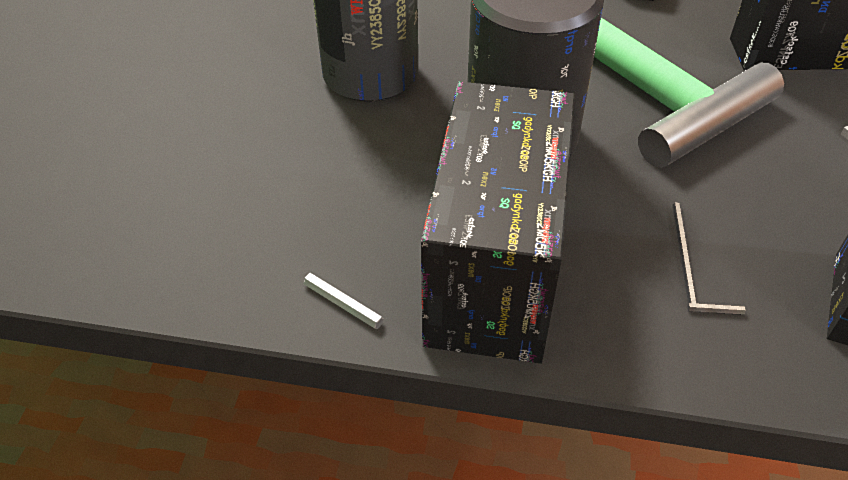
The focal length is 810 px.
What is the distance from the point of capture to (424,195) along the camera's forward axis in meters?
0.50

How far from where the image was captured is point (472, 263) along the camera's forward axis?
1.212 feet

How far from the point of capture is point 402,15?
1.688 ft

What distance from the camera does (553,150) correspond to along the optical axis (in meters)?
0.40

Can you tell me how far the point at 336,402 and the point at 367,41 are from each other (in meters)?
0.75

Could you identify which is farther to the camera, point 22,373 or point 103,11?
point 22,373

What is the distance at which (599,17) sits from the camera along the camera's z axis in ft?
1.47

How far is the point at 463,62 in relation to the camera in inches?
23.19

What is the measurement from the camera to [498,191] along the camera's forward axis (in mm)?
383

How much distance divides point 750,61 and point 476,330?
313mm

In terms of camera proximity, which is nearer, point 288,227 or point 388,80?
point 288,227

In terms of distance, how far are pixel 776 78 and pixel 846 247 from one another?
0.14 m

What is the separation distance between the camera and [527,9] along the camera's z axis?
0.44 metres

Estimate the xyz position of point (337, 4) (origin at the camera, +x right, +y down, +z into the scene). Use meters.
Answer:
(-0.053, -0.145, 0.500)

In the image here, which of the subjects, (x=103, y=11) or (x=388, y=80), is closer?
(x=388, y=80)

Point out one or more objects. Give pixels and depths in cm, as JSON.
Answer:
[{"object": "hammer", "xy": [684, 96], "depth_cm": 53.0}, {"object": "hex key", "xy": [689, 276], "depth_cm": 45.3}]

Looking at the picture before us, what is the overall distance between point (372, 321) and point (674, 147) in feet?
0.71

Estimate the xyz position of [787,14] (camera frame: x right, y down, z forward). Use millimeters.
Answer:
(243, -151, 545)
